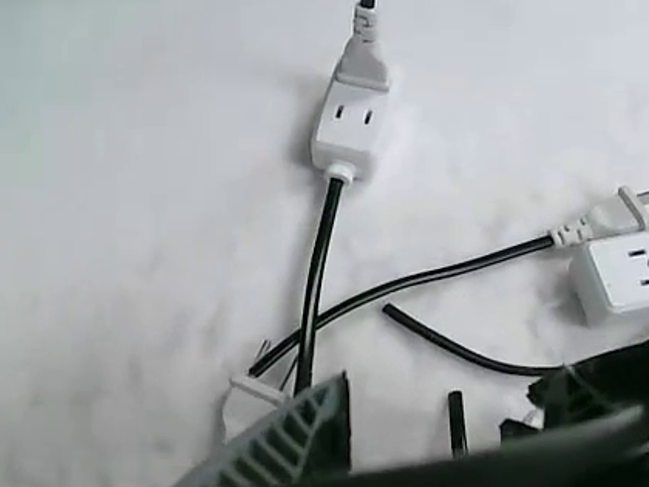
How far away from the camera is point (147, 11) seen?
0.334 meters

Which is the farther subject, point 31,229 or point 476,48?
point 476,48

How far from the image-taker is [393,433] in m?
0.238

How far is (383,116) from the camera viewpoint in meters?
0.277

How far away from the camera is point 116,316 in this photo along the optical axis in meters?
0.263

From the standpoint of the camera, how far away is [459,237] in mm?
274

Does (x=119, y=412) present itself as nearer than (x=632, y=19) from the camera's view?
Yes

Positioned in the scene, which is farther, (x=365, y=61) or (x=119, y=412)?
(x=365, y=61)

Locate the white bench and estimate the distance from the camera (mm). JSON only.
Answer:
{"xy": [81, 167], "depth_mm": 295}

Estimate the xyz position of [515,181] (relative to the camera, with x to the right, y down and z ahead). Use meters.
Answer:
(0.079, -0.026, 0.285)

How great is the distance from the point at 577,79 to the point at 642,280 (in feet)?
0.365

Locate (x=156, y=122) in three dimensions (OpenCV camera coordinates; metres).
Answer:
(-0.070, -0.051, 0.304)

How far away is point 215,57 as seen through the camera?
0.320 metres

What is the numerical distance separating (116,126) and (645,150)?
22.4 centimetres

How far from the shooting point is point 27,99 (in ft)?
1.022

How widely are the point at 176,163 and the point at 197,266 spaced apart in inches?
1.93

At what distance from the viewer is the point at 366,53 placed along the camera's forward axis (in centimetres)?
26.7

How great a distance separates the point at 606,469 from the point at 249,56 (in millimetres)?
256
